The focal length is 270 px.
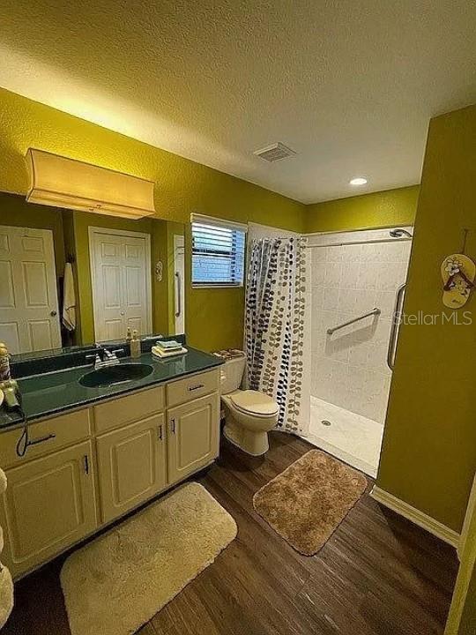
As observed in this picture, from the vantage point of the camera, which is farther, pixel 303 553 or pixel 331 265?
pixel 331 265

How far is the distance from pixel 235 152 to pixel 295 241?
85 cm

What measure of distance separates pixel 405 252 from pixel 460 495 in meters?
1.91

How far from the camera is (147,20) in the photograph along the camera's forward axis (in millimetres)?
932

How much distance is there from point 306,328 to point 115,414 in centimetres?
164

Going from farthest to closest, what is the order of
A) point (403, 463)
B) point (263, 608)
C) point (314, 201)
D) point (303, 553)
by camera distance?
point (314, 201) → point (403, 463) → point (303, 553) → point (263, 608)

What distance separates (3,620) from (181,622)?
0.72m

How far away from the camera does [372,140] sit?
167cm

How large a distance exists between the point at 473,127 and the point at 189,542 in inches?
102

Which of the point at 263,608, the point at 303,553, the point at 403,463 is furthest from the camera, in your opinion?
the point at 403,463

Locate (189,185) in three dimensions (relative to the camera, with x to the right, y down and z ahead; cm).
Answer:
(-37, -102, 210)

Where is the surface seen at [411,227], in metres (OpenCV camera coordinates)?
(1.54, -0.80, 2.41)

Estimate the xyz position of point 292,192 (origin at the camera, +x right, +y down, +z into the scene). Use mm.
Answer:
(549, -1264, 2744)

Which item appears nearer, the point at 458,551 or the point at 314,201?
the point at 458,551

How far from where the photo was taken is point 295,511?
1680 mm

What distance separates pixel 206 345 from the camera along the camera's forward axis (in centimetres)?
250

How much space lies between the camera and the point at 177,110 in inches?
56.7

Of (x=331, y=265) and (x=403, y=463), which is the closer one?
(x=403, y=463)

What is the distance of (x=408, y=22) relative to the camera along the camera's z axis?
91 cm

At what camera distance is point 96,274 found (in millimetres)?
1745

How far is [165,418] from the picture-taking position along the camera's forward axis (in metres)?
1.63

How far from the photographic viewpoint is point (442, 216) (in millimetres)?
1453

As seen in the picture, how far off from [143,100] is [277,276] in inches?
62.1
